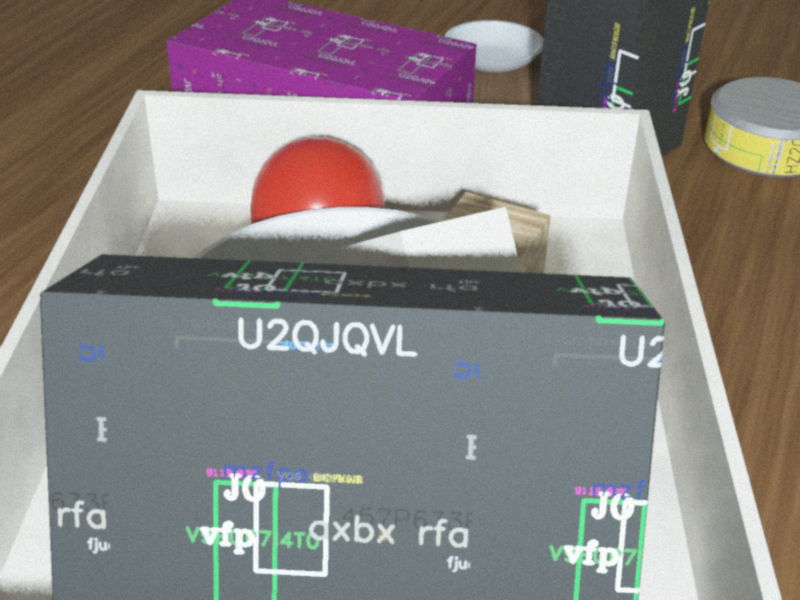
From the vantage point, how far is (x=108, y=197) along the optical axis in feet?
1.92

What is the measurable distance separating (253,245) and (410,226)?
7.9cm

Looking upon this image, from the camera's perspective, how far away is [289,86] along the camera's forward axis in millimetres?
711

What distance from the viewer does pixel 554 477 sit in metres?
0.35

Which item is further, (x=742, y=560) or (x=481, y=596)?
(x=742, y=560)

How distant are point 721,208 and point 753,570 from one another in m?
0.36

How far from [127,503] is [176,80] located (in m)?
0.45

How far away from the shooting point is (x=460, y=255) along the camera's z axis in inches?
18.74

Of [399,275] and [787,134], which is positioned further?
[787,134]

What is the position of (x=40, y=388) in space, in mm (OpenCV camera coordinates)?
(-161, 40, 495)

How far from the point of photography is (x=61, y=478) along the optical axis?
0.36 m

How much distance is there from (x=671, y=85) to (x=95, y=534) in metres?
0.49

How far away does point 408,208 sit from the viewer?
2.243 ft

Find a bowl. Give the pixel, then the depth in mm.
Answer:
(499, 44), 876 mm

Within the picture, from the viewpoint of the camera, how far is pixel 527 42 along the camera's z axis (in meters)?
0.87

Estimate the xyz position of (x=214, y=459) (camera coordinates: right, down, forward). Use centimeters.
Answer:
(-6.0, 5.1, 35.6)

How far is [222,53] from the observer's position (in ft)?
2.37
